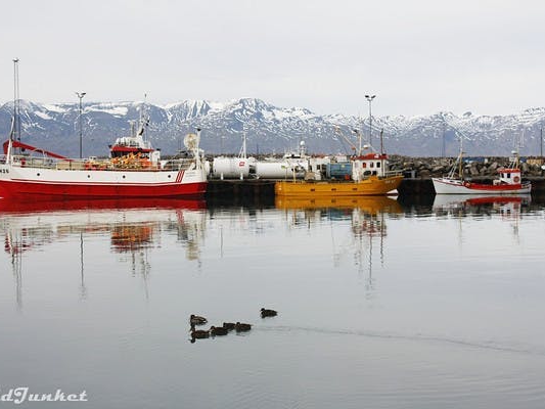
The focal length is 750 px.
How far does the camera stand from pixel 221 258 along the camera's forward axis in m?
33.9

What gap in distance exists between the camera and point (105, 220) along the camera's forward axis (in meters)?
54.4

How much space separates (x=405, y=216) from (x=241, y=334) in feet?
135

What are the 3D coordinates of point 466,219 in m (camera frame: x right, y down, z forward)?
(14.15, 1.08, 54.93)

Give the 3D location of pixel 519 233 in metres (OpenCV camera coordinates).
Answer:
(14.42, 1.70, 43.99)

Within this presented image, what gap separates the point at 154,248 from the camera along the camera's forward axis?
37.1 meters

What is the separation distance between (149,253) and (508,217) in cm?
3168

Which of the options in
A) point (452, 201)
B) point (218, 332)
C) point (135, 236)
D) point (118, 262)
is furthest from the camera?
point (452, 201)

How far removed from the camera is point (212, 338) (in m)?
19.1

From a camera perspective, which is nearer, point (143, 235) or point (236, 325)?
point (236, 325)

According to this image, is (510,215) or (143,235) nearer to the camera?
(143,235)

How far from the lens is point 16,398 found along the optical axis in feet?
49.4

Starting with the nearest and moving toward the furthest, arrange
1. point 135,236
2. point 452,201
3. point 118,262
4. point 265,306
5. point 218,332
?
point 218,332 → point 265,306 → point 118,262 → point 135,236 → point 452,201

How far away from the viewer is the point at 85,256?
3447 cm

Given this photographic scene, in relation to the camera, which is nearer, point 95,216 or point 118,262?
point 118,262

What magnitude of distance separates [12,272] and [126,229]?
1704 cm

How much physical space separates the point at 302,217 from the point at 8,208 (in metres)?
29.7

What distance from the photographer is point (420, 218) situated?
56665mm

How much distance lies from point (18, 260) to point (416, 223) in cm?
2804

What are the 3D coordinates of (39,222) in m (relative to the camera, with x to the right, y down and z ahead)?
(-16.47, 1.26, 52.86)

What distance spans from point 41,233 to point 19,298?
826 inches

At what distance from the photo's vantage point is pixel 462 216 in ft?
190

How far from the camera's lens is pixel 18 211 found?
2586 inches
